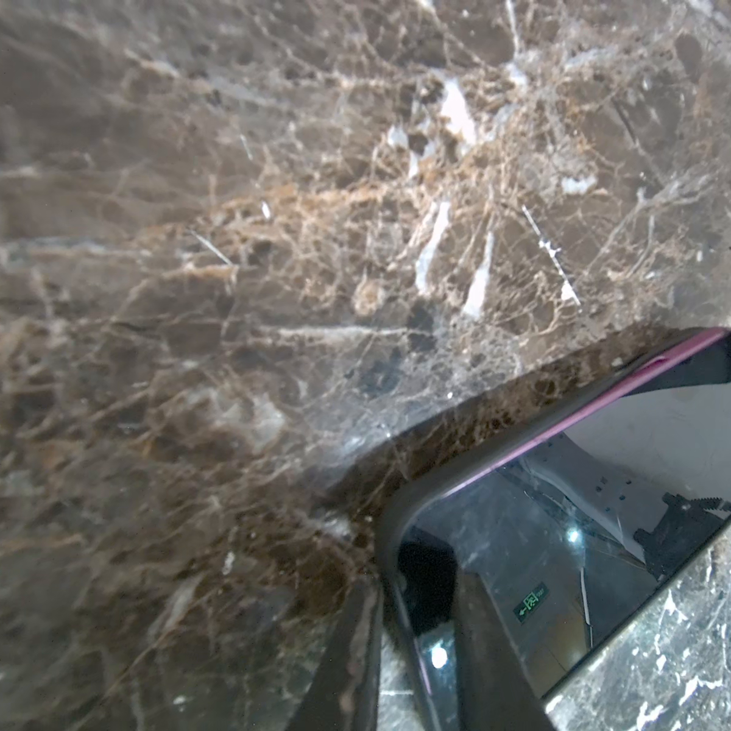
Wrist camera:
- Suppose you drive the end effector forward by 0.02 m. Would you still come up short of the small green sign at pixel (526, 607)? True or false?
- false
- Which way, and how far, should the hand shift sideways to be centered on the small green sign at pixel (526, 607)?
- right by 3.0 cm
